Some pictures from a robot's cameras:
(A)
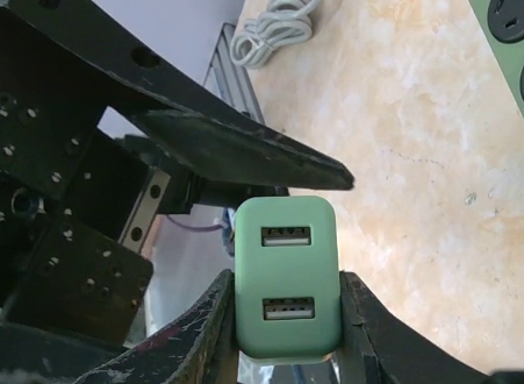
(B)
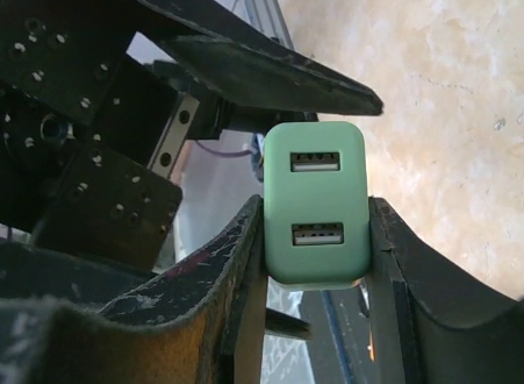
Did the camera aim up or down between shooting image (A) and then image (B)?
Down.

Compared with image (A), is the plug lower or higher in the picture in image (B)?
Higher.

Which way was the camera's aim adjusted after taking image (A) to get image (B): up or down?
Down.

